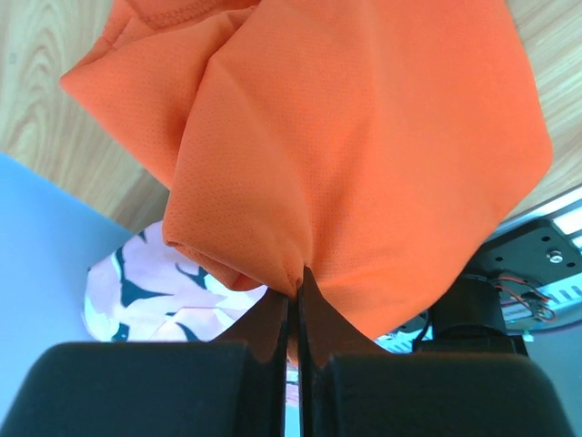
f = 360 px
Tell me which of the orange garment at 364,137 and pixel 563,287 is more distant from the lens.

Pixel 563,287.

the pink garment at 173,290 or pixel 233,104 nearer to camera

Pixel 233,104.

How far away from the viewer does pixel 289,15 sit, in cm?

~13.3 cm.

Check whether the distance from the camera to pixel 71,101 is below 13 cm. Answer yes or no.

No.

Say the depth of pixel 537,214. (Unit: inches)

~11.4 in.

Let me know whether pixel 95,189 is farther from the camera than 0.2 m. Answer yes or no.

Yes.

